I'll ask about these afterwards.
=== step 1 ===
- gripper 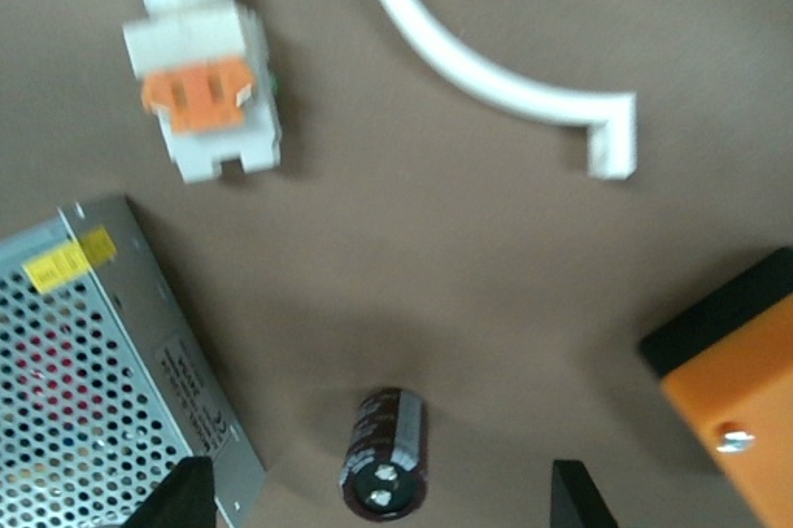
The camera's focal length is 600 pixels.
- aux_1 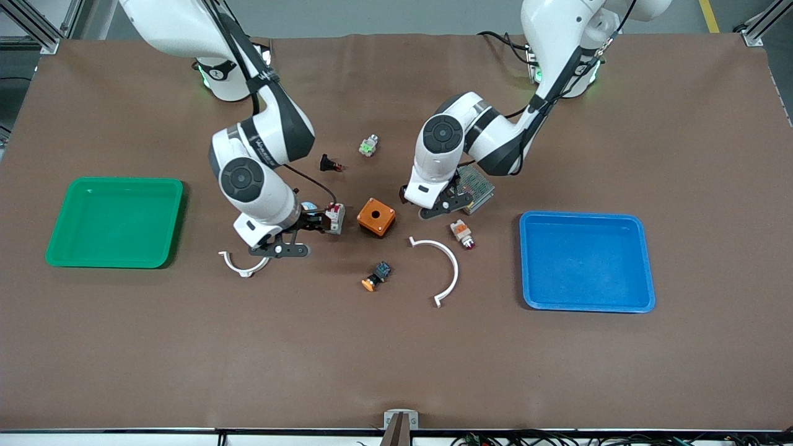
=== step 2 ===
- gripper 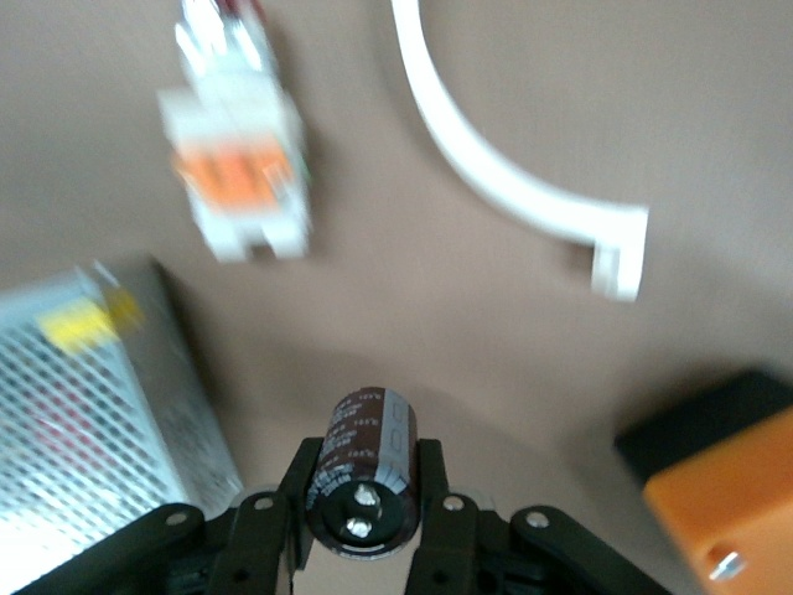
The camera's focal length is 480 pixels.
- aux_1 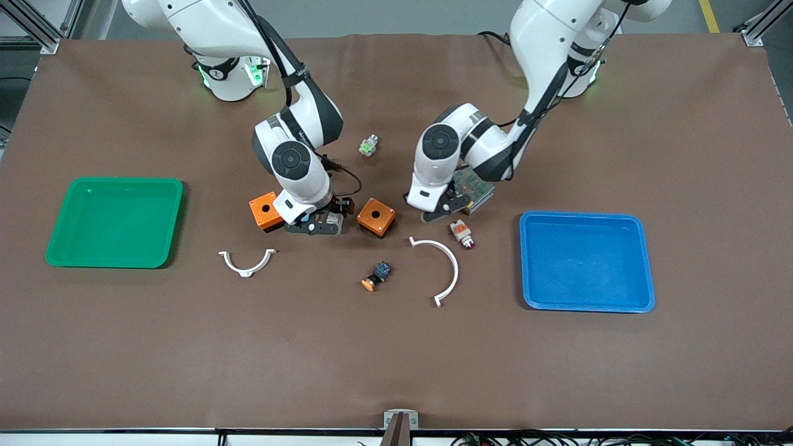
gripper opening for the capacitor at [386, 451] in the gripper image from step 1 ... 1.0 in
